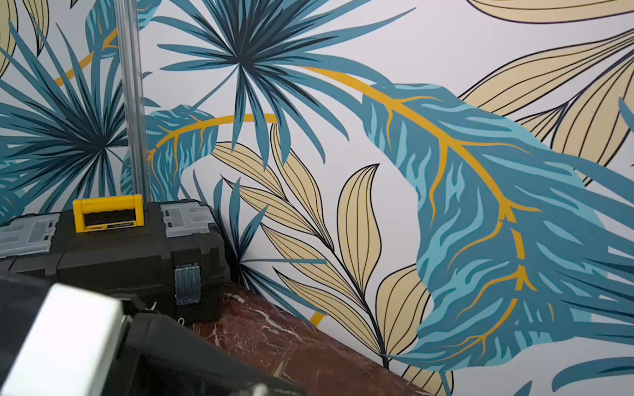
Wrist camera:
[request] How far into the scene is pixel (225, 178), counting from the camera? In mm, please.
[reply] 772 millimeters.
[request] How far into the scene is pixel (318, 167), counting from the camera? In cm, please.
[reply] 66.5 centimeters.
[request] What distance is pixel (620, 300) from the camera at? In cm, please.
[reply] 53.0 centimeters.
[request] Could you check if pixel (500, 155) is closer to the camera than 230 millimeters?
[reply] No.
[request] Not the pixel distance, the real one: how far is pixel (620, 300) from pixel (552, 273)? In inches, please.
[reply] 2.8 inches.
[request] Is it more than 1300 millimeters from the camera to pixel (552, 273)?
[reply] No.
